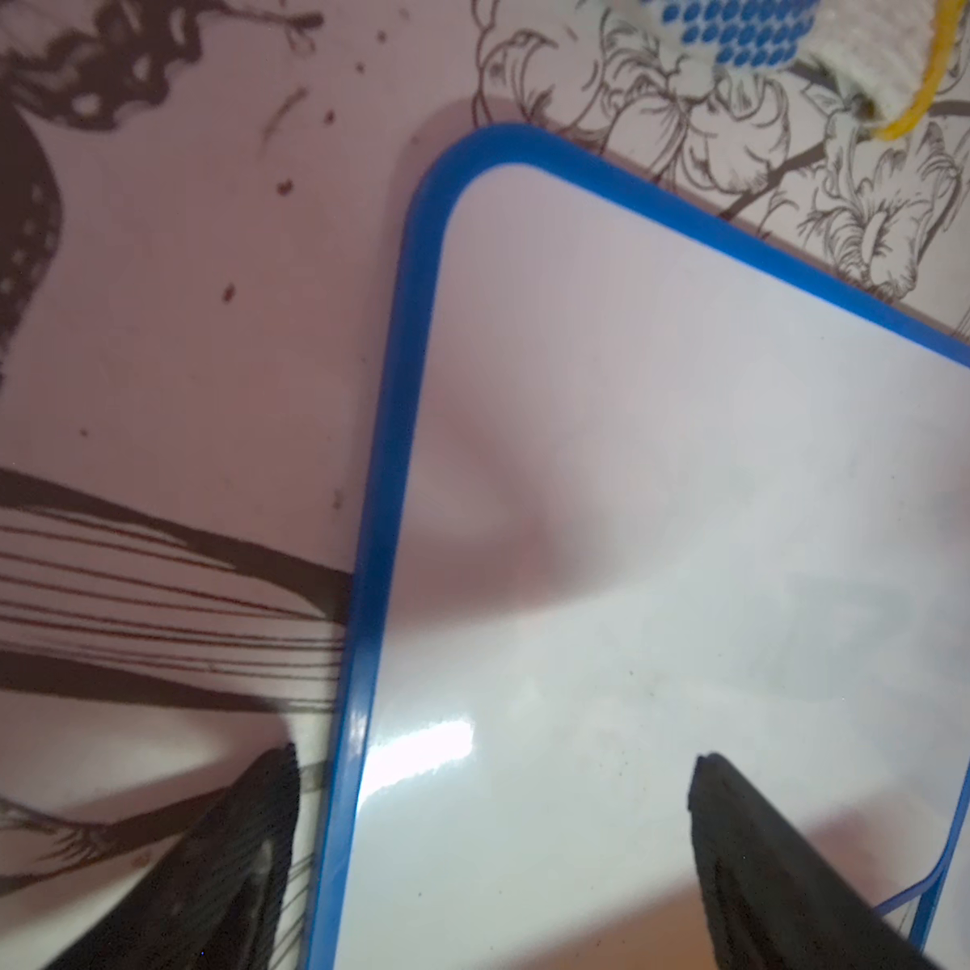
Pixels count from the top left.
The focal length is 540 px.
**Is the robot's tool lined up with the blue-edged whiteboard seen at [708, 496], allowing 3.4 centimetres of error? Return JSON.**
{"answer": false}

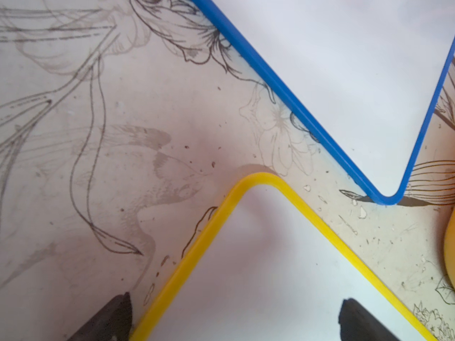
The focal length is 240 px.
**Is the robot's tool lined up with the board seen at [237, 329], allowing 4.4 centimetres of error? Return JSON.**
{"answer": true}

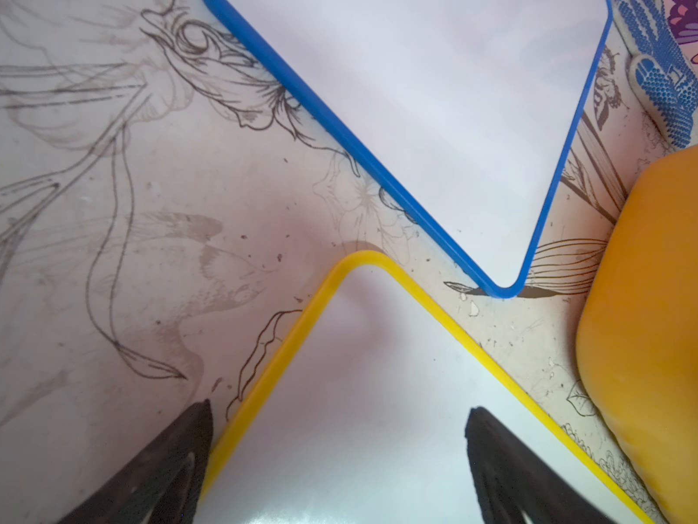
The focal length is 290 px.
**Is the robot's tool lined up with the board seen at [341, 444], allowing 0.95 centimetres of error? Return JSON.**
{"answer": false}

